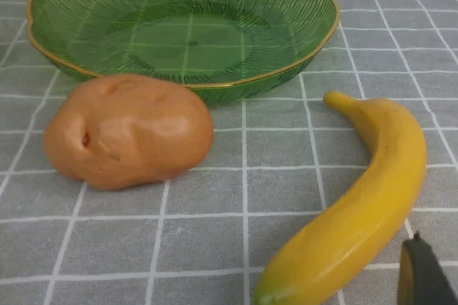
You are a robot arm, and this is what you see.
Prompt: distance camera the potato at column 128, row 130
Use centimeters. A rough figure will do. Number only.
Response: 25

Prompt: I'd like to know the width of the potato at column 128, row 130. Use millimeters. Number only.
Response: 64

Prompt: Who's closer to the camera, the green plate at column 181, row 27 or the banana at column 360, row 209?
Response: banana

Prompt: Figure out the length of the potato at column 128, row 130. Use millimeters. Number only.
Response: 94

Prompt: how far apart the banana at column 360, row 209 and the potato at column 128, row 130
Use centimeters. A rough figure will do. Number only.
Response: 13

